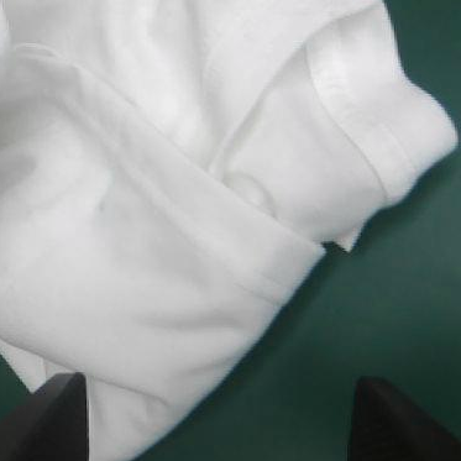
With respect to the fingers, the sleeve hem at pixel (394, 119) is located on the right.
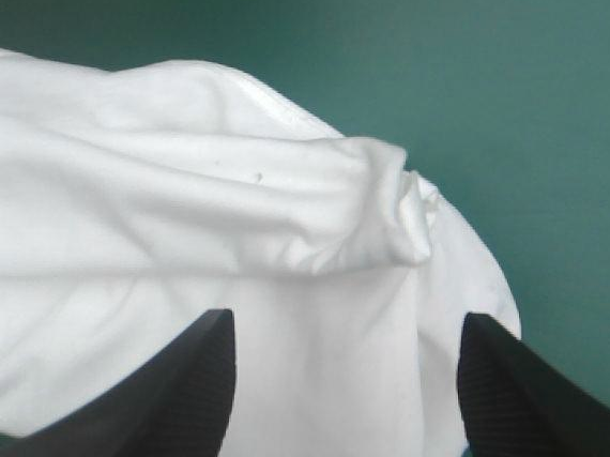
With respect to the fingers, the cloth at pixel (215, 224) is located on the left.
